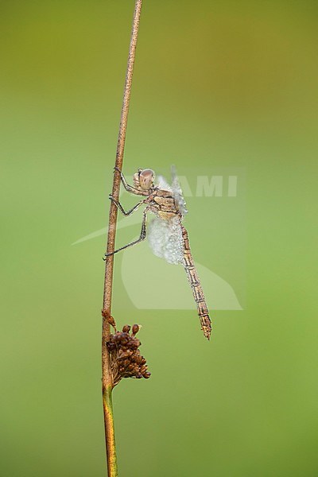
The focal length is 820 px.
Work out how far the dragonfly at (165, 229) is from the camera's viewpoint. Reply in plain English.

Looks like 17.6 centimeters.

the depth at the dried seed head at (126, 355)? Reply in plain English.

Estimated at 14.8 centimeters.

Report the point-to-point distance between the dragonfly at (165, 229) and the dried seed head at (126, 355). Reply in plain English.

Looks like 3.7 centimeters.

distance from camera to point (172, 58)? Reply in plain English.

24.0 centimeters from the camera.

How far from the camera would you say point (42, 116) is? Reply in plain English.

Estimated at 24.0 centimeters.

